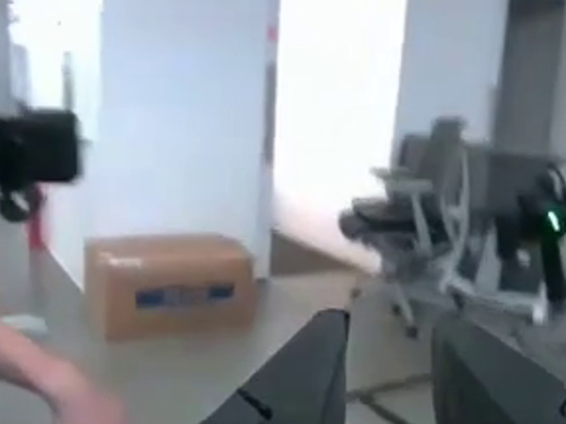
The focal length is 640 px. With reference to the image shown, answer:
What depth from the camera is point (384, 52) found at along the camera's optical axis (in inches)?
154.39

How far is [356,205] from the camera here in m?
3.648

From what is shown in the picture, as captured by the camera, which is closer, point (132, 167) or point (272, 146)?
point (132, 167)

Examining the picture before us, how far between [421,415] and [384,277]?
4.714ft

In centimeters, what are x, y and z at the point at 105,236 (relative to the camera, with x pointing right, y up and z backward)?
(-92.0, -13.2, -344.6)

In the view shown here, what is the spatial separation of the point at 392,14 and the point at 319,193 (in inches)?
46.33

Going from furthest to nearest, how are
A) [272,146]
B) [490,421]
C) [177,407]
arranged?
[272,146], [177,407], [490,421]

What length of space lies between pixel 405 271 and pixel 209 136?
1.297 m

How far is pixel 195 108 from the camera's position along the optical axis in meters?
3.459

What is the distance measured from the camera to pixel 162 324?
3.138 m

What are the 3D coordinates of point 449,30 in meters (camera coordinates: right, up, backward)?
(1.038, 1.128, -3.956)

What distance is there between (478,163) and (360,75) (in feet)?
4.062

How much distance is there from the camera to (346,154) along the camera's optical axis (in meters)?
4.035

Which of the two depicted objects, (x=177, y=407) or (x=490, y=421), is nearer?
(x=490, y=421)

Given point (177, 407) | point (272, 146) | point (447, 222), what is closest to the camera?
point (177, 407)

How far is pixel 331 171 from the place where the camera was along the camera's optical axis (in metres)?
4.053

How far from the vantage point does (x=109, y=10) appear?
3.268m

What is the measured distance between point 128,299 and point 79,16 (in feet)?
4.894

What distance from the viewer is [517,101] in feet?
13.669

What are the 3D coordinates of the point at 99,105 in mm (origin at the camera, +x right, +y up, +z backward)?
(-912, 534, -3337)

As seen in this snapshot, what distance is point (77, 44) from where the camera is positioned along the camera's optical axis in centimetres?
346.1

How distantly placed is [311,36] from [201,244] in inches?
54.43

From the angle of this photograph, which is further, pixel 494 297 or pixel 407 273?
pixel 407 273
